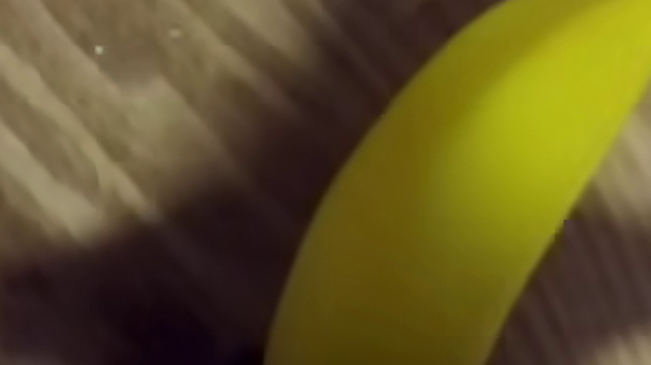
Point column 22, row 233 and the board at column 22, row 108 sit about 2.6 cm from each other.
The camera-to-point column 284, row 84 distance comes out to 12.8 cm.
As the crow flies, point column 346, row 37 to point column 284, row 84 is 1.4 cm.
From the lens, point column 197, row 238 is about 13.6 cm away.
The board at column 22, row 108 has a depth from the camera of 12.8 cm.
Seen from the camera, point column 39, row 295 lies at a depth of 13.8 cm.
